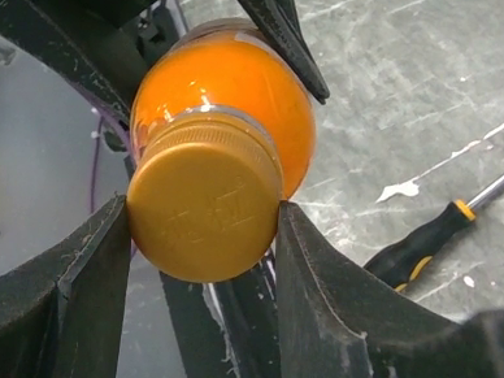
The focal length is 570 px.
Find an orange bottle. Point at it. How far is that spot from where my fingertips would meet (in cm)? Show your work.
Where the fingertips would meet: pixel (202, 212), depth ~ 14.9 cm
Orange bottle: pixel (224, 112), depth ~ 15.7 cm
Forward = object depth - fingertip depth = 15.7 - 14.9 = 0.8 cm
Right of the fingertips ~ 0.6 cm
Down from the fingertips ~ -2.7 cm
Total distance = sqrt(forward**2 + right**2 + down**2) = sqrt(0.8**2 + 0.6**2 + (-2.7)**2) = 2.9 cm
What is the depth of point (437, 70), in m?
0.45
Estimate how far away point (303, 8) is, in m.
0.55
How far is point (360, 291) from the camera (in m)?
0.09
